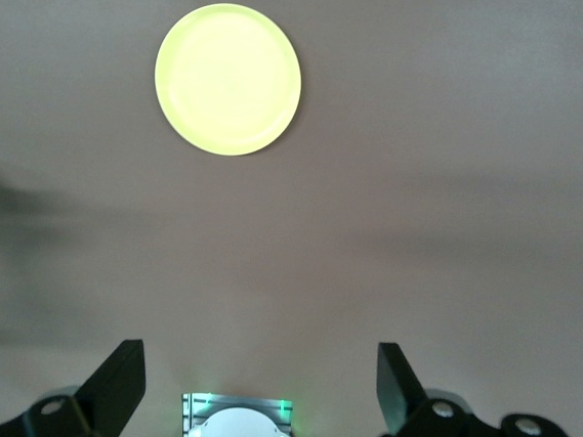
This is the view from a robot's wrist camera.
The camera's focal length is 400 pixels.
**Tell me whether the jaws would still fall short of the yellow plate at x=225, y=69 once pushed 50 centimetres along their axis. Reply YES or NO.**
NO

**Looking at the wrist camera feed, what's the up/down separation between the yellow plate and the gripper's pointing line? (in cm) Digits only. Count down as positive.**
-20

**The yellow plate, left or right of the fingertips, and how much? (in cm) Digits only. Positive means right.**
-7

